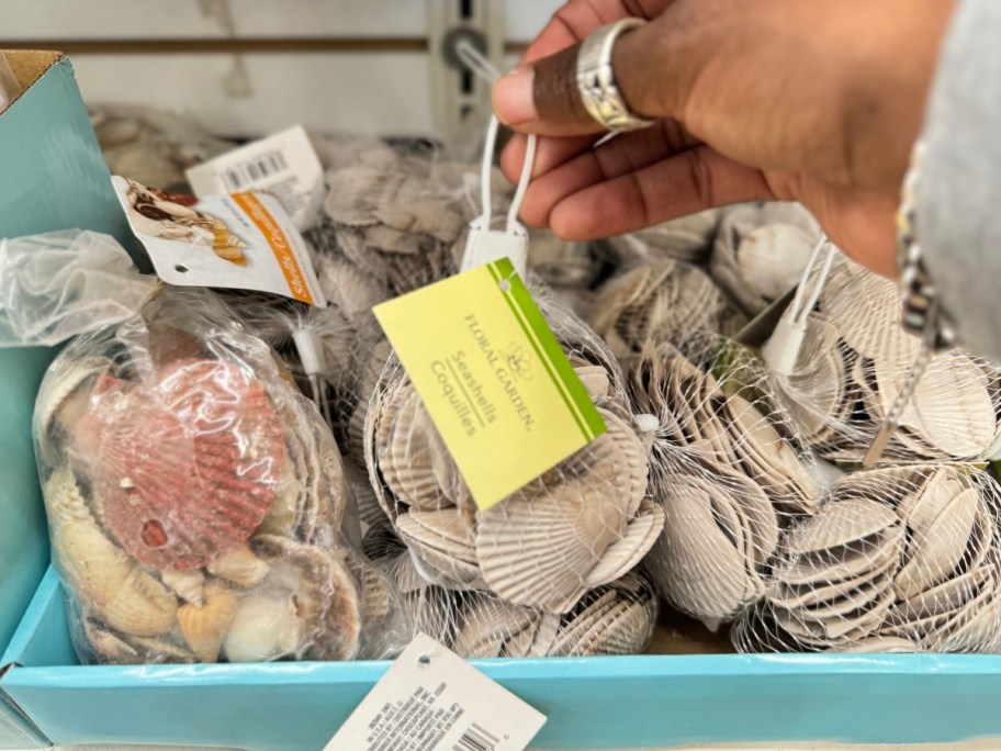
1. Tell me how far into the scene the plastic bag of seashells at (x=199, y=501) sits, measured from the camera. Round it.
23 cm.
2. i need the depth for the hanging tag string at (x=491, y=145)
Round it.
23 cm.
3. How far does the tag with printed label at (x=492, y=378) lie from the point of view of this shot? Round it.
21 cm.
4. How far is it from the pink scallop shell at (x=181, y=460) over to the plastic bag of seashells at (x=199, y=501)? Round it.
1 cm.
